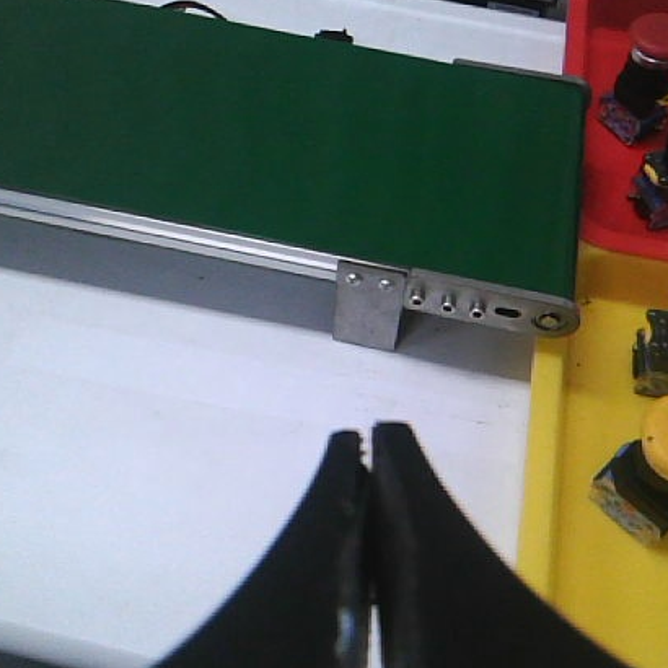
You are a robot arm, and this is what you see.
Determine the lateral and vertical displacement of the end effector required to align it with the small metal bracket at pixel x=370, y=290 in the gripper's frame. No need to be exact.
The sideways and vertical offset from the gripper's axis to the small metal bracket at pixel x=370, y=290 is 1 mm to the left and 72 mm down.
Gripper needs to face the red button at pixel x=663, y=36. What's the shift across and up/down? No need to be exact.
Adjust 168 mm to the right and 34 mm up.
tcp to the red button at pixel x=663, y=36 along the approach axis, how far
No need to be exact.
About 390 mm.
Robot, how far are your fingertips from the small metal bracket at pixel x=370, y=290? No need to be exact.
About 268 mm from the small metal bracket at pixel x=370, y=290.
